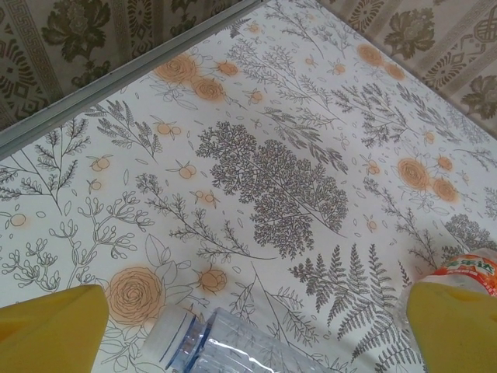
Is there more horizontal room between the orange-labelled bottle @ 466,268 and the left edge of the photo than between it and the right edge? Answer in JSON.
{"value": "yes"}
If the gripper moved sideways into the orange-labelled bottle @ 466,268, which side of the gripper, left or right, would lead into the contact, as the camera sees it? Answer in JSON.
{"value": "right"}
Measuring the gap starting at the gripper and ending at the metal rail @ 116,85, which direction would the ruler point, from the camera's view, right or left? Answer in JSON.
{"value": "left"}
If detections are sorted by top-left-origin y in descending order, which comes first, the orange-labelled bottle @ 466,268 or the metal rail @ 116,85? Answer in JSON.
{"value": "the orange-labelled bottle"}
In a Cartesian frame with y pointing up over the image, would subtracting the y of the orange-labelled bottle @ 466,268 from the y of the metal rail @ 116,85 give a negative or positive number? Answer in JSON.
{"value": "positive"}
